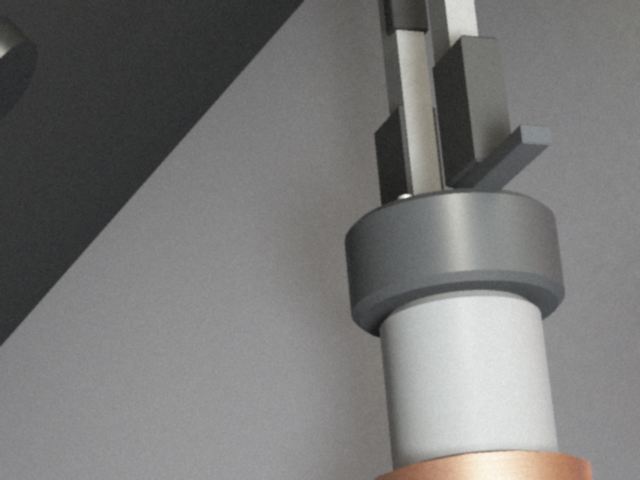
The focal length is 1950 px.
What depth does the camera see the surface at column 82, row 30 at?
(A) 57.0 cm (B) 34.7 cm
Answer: (A)
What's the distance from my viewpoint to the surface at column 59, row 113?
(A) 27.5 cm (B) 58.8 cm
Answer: (B)
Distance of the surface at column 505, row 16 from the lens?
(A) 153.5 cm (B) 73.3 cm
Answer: (B)
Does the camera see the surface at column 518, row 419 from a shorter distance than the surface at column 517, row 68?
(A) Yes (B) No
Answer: (A)
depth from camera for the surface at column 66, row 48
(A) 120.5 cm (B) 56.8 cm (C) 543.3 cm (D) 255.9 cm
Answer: (B)
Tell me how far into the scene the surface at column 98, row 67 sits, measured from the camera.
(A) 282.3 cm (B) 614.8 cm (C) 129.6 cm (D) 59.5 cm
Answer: (D)
